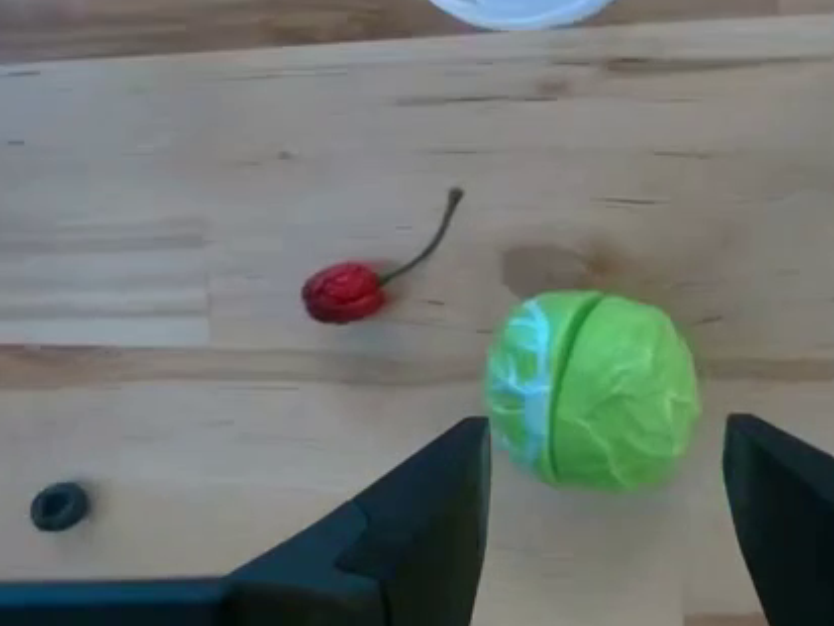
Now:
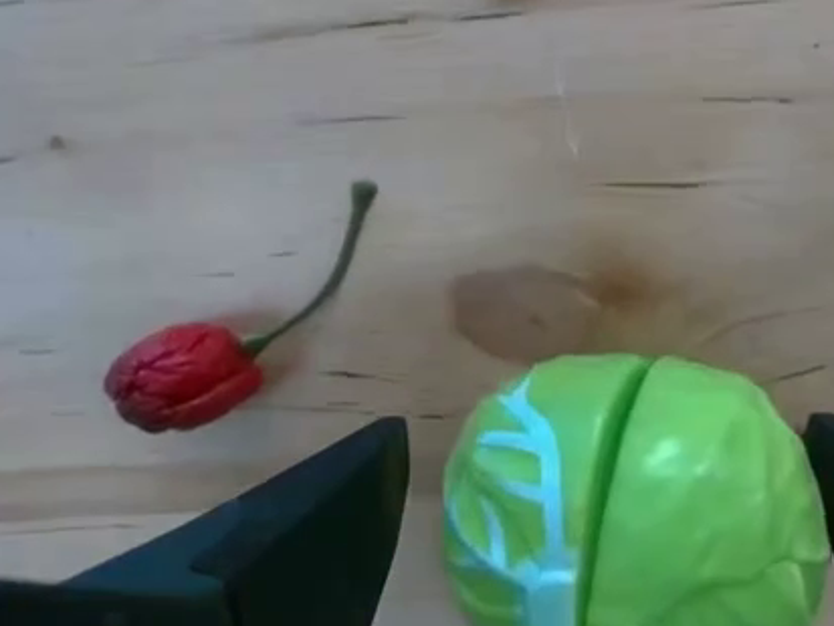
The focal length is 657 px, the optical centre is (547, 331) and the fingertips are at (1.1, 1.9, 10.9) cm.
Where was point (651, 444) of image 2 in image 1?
[595, 331]
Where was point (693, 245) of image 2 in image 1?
[647, 238]
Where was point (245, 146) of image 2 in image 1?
[390, 163]
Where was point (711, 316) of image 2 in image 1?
[656, 281]
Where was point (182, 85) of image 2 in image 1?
[360, 127]
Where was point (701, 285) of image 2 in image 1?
[651, 262]
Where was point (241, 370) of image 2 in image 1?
[377, 289]
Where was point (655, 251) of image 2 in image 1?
[625, 240]
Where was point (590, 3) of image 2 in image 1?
[594, 95]
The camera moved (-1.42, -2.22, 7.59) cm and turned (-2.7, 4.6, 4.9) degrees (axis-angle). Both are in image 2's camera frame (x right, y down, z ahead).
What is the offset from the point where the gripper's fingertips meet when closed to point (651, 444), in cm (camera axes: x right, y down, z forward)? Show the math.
Same point in image 1: (595, 331)
Lens distortion: small
Corrected for the turn = (595, 331) rotated by (2.7, -4.6, -4.9) degrees = (541, 298)
Parallax in y = 298 - 444 = -146 px
Pixels from centre = 298 - 331 = -33 px
Depth = (focal length · move down - pixels from centre · move ahead) / parallax = (657 · (-2.22) - (-33) · 7.59) / (-146) = (-1458.54 - (-250.47)) / (-146) = -1208.07 / (-146) = 8.3 cm
Right of the camera = (x - centre x) · depth / focal length = (651 - 547) · 8.3 / 657 = 1.3 cm
Down from the camera = (y - centre y) · depth / focal length = (444 - 331) · 8.3 / 657 = 1.4 cm
Offset = (right, down, depth) - fingertips = (1.3, 1.4, 8.3) - (1.1, 1.9, 10.9) = (0.2, -0.5, -2.6) cm
If I closed now, would that point be between the fingertips? maybe
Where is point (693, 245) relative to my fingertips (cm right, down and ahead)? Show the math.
Same point in image 1: (647, 238)
Lens distortion: small
Corrected for the turn = (647, 238) rotated by (2.7, -4.6, -4.9) degrees = (585, 201)
Parallax in x = 585 - 693 = -108 px
Pixels from centre = 585 - 547 = 38 px
Depth = (focal length · move right - pixels from centre · move ahead) / parallax = (657 · (-1.42) - 38 · 7.59) / (-108) = (-932.94 - 288.42) / (-108) = -1221.36 / (-108) = 11.3 cm
Right of the camera = (x - centre x) · depth / focal length = (693 - 547) · 11.3 / 657 = 2.5 cm
Down from the camera = (y - centre y) · depth / focal length = (245 - 331) · 11.3 / 657 = -1.5 cm
Offset = (right, down, depth) - fingertips = (2.5, -1.5, 11.3) - (1.1, 1.9, 10.9) = (1.4, -3.4, 0.4) cm
If I closed now, would that point be between the fingertips? no
